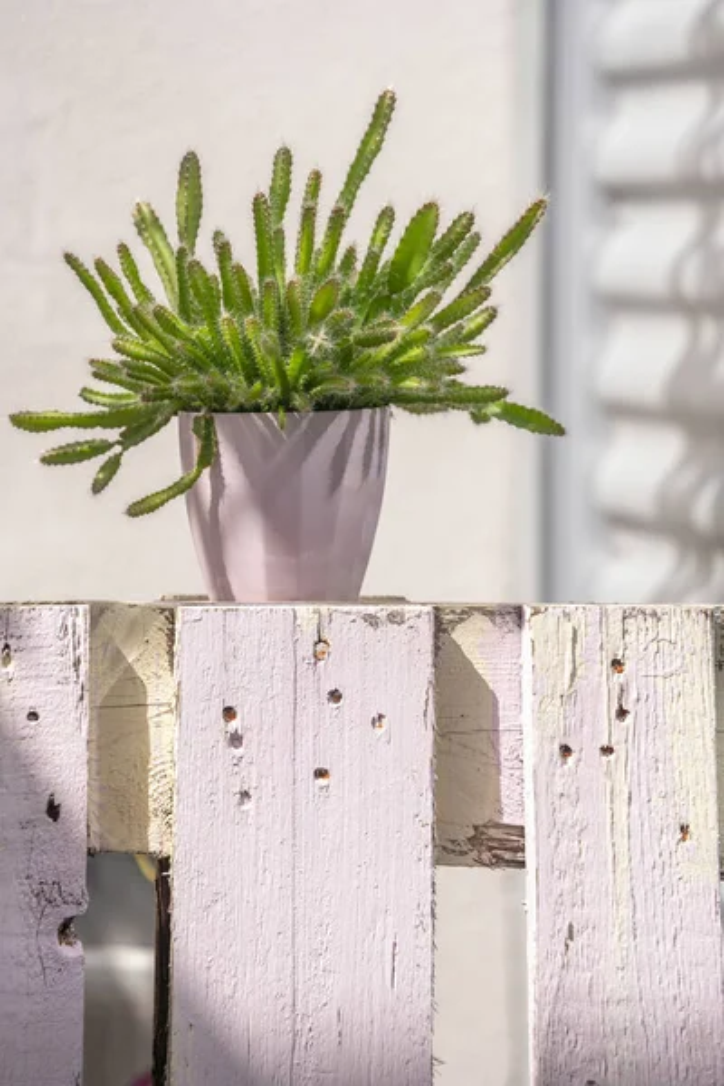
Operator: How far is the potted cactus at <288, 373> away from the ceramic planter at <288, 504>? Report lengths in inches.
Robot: 2.0 inches
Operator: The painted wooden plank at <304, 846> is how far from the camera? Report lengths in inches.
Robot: 25.2 inches
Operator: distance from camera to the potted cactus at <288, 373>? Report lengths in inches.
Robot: 28.1 inches
